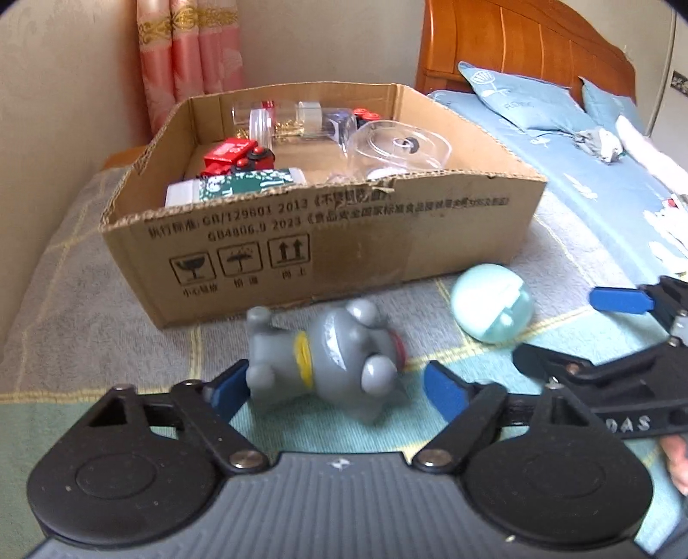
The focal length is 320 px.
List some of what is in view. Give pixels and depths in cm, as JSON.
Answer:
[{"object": "cardboard box", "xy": [327, 241], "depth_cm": 15.6}]

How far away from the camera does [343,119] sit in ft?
0.99

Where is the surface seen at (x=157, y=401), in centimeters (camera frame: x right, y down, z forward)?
(-5.7, 3.5, 8.4)

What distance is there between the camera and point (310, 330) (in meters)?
0.13

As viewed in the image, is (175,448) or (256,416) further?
(256,416)

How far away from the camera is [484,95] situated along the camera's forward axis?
941 millimetres

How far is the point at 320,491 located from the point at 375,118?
33.4 centimetres

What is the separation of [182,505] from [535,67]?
5.653 feet

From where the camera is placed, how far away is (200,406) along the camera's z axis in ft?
0.27

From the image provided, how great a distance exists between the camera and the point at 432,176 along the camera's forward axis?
0.467ft

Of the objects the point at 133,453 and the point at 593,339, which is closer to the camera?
the point at 133,453

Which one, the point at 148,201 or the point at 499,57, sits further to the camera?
the point at 499,57

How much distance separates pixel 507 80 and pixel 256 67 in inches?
39.13

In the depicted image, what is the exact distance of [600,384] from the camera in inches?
4.01

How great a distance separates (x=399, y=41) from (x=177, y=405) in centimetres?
145.6

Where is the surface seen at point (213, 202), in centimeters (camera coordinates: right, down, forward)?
(-5.3, -3.6, 12.4)

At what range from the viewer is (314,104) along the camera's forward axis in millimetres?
296

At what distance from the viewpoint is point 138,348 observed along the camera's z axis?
160mm
